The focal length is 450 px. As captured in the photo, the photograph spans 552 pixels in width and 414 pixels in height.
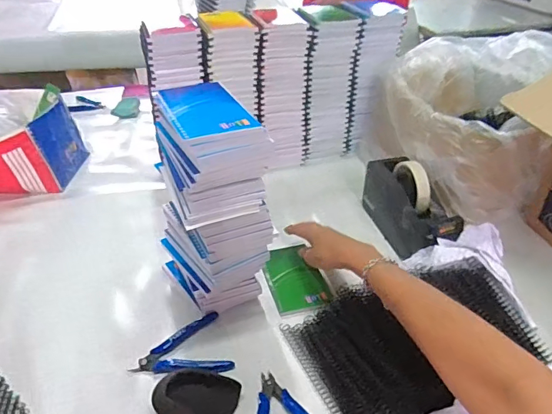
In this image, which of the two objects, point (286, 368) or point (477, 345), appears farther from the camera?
point (286, 368)

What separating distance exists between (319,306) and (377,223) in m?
0.228

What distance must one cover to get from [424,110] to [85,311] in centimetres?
59.5

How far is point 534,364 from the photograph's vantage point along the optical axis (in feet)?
1.107

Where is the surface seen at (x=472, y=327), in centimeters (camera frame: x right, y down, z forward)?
(16.6, 10.2, 37.7)

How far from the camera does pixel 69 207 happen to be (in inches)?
30.55

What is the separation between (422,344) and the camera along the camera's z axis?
1.368 feet

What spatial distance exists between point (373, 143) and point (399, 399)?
1.838 feet

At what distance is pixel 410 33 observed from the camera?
1.995 meters

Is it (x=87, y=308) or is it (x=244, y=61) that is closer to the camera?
(x=87, y=308)

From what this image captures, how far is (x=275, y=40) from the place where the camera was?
2.491 feet

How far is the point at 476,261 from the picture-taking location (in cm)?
58.8

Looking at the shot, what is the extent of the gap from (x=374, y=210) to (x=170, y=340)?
1.272 feet

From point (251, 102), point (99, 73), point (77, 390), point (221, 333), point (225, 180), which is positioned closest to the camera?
point (225, 180)

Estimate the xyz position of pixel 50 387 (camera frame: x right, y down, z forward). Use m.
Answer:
(-0.255, 0.204, 0.505)

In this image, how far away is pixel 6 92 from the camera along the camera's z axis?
2.715 ft

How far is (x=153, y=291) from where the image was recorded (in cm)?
62.8

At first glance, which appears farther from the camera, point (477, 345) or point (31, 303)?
point (31, 303)

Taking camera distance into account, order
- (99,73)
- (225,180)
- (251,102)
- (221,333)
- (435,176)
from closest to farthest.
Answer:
(225,180)
(221,333)
(435,176)
(251,102)
(99,73)

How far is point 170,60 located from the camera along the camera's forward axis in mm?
721

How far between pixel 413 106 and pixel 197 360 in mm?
515

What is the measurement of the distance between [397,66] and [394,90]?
4.8 centimetres

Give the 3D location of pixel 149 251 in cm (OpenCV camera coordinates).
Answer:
(-19.6, 7.0, 69.4)
